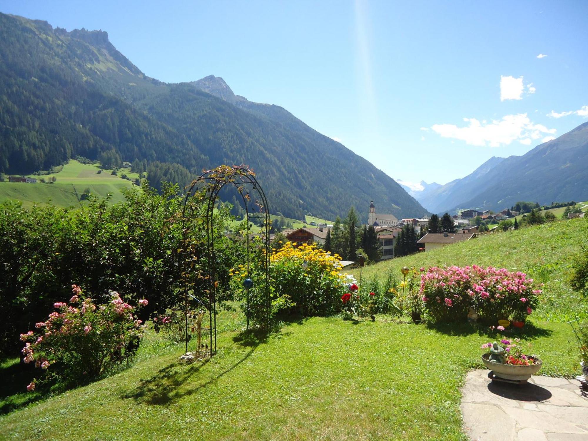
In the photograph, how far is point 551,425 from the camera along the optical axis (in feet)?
12.9

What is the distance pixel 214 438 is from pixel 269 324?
4.77 meters

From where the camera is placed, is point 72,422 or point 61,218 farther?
point 61,218

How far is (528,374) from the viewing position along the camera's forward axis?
16.0ft

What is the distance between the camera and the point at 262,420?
13.8 ft

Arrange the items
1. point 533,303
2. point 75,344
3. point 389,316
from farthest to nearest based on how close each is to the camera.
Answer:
1. point 389,316
2. point 533,303
3. point 75,344

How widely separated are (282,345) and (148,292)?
4027 mm

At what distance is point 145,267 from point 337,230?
72.4 metres

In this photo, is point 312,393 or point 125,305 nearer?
point 312,393

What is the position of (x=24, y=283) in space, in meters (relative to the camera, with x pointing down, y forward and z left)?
(1.65, 8.39, 7.10)

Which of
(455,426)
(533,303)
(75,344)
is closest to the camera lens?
(455,426)

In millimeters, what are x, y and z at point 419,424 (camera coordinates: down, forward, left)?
(2566, 4016, -1588)

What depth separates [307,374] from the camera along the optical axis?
5.54 metres

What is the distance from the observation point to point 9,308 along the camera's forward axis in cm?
815

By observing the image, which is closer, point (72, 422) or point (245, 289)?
point (72, 422)

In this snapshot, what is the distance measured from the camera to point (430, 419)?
13.5ft

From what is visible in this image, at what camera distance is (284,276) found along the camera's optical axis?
32.4ft

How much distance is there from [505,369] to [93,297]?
8.99m

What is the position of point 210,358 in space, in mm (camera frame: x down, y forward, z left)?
(2874, 6621, 1732)

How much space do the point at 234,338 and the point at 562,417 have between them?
635cm

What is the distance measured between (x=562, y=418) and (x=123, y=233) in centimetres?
931

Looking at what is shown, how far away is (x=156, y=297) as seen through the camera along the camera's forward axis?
8758mm

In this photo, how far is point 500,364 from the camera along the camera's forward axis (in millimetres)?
4953
